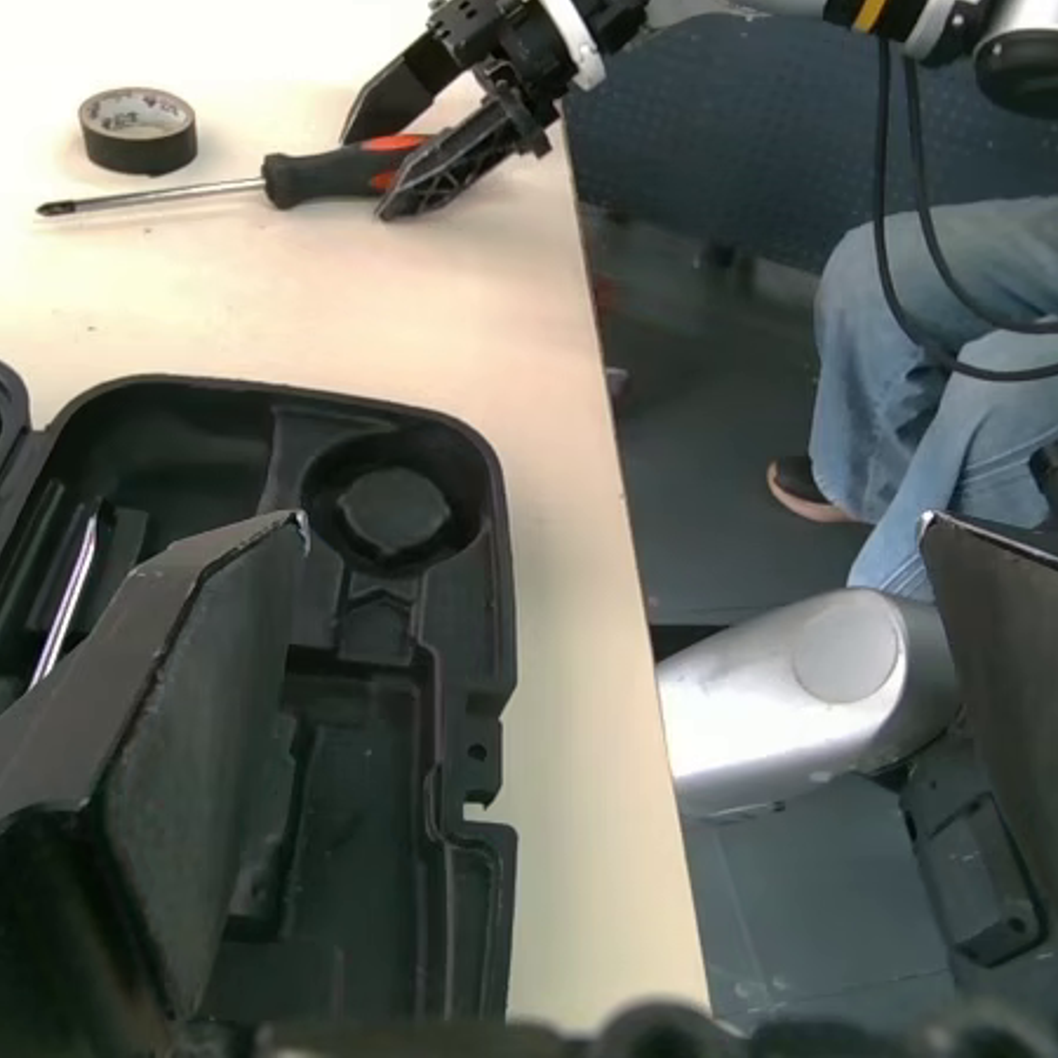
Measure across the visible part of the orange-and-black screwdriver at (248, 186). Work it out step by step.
True size ≈ 15.1 cm
Opposite edges: (51, 216), (402, 163)
Size in pixels = √((402 − 51)² + (216 − 163)²) = 355 px
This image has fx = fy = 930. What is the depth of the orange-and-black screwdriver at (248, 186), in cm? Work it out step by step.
Distance from the camera = focal length × true size / size in pixels = 930 × 15.1 / 355 = 39.6 cm
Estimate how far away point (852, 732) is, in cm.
42.1
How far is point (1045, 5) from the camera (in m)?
0.334
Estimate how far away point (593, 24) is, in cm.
39.4
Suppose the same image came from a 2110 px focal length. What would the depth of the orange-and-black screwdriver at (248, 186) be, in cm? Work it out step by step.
Distance from the camera = focal length × true size / size in pixels = 2110 × 15.1 / 355 = 89.7 cm
